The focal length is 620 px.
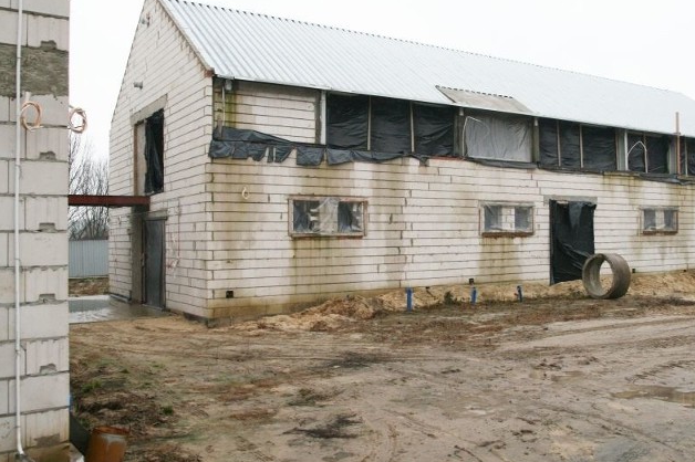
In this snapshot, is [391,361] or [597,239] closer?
[391,361]

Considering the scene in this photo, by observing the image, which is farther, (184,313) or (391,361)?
(184,313)

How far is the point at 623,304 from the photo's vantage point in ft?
52.3

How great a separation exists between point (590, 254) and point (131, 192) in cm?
1375

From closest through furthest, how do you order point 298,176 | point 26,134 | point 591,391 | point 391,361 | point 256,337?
point 26,134 → point 591,391 → point 391,361 → point 256,337 → point 298,176

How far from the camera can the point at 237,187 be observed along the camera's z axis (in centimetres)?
1324

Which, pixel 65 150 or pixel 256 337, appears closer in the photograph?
pixel 65 150

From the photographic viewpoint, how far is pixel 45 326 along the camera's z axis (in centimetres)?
471

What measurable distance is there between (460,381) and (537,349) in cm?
275

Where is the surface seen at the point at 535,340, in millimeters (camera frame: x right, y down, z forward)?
(3326, 1952, 11023)

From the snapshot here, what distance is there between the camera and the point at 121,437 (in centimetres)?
493

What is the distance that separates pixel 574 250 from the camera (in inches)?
729

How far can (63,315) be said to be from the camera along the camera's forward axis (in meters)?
4.80

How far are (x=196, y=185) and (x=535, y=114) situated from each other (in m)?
9.90

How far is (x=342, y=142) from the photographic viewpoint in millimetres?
14903

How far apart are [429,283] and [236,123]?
20.7 ft

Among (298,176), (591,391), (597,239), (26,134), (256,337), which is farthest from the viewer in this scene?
(597,239)

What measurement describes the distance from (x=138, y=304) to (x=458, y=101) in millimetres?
10211

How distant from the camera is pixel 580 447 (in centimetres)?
545

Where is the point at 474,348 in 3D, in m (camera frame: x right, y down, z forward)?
(2.12, 1.97, 10.41)

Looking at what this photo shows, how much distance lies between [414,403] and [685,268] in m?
18.4

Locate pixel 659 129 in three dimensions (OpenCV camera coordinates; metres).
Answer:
(10.45, -3.40, 20.82)

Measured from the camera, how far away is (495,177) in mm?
17233
